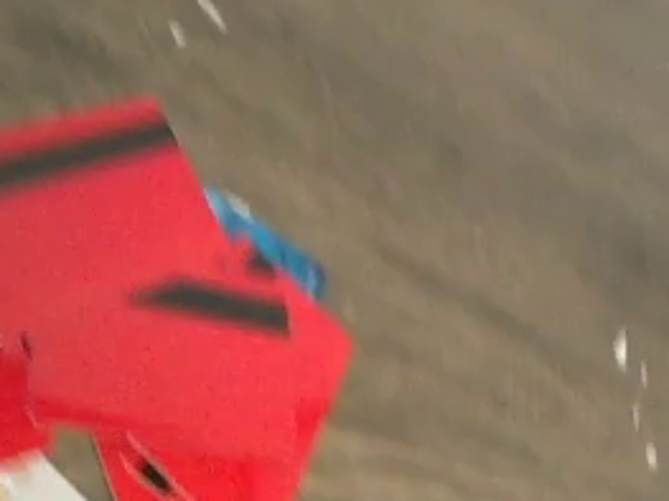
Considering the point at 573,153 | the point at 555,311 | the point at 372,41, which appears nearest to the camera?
the point at 372,41

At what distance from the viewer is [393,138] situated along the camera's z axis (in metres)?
0.38

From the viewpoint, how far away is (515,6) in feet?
1.57

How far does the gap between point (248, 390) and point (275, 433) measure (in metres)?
0.01

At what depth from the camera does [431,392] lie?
0.35 meters

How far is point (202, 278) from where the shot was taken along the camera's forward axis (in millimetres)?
288

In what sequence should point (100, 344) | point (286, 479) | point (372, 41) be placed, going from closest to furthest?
point (100, 344), point (286, 479), point (372, 41)

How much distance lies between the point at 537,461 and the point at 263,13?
0.19m

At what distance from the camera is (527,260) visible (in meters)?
0.42

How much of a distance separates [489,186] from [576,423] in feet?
0.32

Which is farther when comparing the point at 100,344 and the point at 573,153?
the point at 573,153

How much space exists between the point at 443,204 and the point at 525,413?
8.3 cm

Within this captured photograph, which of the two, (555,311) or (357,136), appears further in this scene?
(555,311)

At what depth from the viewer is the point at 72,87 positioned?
0.28 meters

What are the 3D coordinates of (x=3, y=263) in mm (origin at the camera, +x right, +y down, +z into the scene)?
(-83, 3, 243)

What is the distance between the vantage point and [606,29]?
0.54 meters

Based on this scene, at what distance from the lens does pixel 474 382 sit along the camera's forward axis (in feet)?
1.21

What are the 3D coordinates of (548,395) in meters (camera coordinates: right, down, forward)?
(0.080, 0.056, 0.397)

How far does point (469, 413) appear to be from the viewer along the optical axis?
359 mm

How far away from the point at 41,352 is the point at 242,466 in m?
0.07

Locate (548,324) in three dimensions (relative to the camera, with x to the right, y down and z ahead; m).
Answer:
(0.083, 0.030, 0.413)

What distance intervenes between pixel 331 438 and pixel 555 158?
204 millimetres
